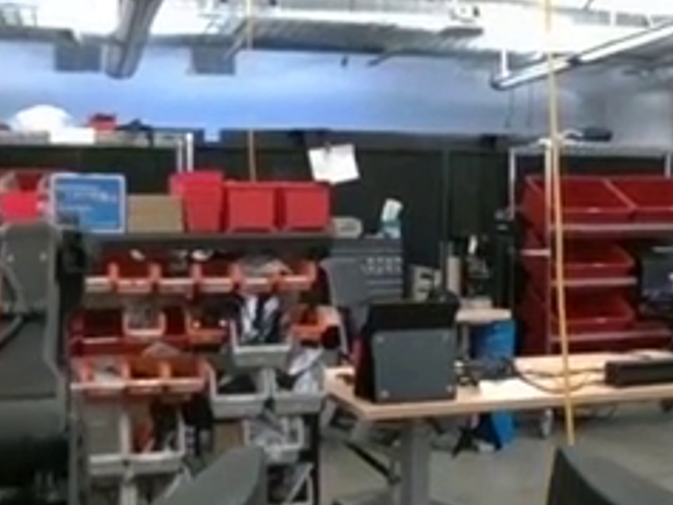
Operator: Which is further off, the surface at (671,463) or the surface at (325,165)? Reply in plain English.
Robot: The more distant is the surface at (325,165).
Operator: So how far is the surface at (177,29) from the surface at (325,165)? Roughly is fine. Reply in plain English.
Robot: That's roughly 1.1 meters.
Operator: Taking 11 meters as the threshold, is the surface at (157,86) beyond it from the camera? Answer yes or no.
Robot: No
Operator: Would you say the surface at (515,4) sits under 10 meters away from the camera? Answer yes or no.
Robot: Yes
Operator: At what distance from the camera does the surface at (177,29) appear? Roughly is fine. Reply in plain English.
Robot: The surface at (177,29) sits about 5.3 meters away.
